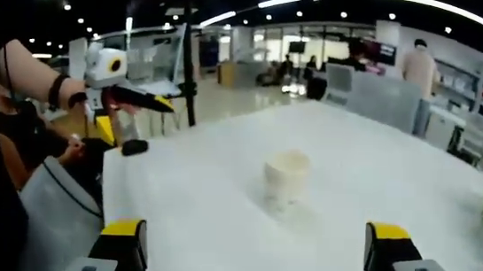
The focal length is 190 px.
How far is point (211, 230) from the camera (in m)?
0.296
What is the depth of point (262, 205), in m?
0.358
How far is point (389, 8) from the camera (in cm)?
275.0
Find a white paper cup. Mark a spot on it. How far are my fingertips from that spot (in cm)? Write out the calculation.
Where the fingertips would meet: at (269, 218), depth ≈ 12.8 cm
White paper cup: at (286, 171), depth ≈ 28.9 cm
Ahead = object depth − fingertip depth = 28.9 − 12.8 = 16.1 cm
Right of the fingertips ≈ 4.0 cm
Down from the fingertips ≈ -0.8 cm
Total distance = √(ahead² + right² + down²) = √(16.1² + 4.0² + (-0.8)²) = 16.6 cm
